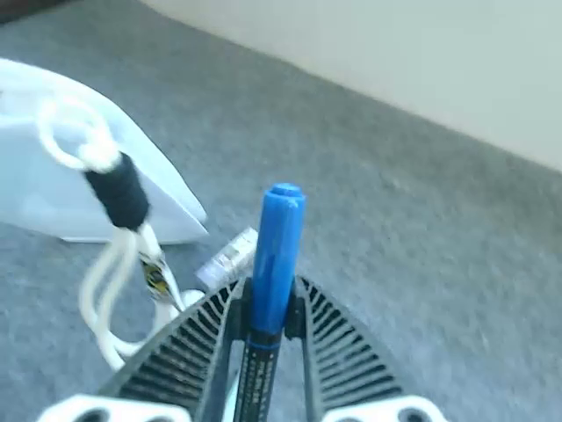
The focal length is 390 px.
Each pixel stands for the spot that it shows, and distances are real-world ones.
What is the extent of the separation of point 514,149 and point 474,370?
275 mm

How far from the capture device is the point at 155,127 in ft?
1.436

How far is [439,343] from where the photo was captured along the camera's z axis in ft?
0.945

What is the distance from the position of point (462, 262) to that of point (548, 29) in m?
0.231

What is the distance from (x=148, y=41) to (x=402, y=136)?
0.384 meters

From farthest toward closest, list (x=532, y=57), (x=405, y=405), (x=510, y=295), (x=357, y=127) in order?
(x=357, y=127) → (x=532, y=57) → (x=510, y=295) → (x=405, y=405)

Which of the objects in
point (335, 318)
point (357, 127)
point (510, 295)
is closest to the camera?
point (335, 318)

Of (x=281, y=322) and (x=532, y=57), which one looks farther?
(x=532, y=57)

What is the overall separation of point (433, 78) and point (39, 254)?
0.427 m

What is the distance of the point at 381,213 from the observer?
0.372 m

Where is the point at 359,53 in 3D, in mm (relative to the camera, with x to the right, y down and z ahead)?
(82, -191, 479)

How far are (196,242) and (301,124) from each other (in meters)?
0.200

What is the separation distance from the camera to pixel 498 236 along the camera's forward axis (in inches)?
14.26

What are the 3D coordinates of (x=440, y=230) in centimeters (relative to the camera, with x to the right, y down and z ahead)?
(13.6, 1.8, 36.3)

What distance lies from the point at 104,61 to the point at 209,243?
34.4 cm

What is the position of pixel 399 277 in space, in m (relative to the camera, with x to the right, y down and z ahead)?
(0.088, 0.054, 0.325)

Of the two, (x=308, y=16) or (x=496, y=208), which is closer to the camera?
(x=496, y=208)

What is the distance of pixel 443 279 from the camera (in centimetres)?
32.6

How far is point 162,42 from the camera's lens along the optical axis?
1.873 ft

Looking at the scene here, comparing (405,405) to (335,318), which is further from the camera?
(335,318)

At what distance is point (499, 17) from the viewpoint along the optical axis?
1.245ft

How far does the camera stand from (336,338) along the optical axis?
0.097 meters

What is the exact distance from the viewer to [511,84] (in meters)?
0.410
